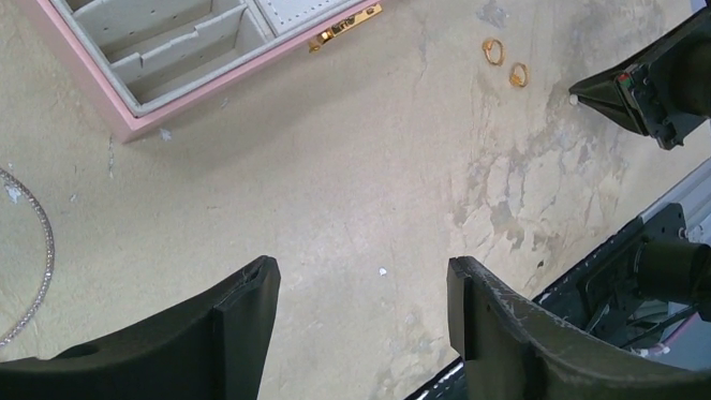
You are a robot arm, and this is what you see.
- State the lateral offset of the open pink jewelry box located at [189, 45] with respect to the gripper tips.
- Something like 7.4cm to the left.
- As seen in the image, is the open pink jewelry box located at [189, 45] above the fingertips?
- Yes.
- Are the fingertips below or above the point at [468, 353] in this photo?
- The fingertips appear above the point at [468, 353] in the photo.
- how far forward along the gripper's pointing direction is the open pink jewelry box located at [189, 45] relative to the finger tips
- 8.6cm along the approach axis.
